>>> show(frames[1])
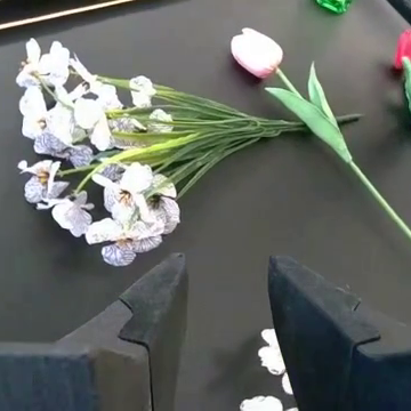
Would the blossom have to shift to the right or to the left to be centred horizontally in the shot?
Right.

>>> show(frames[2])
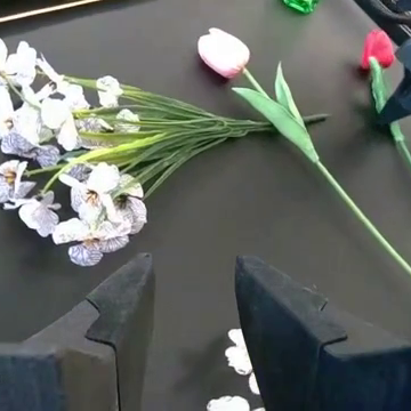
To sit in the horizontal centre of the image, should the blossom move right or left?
Right.

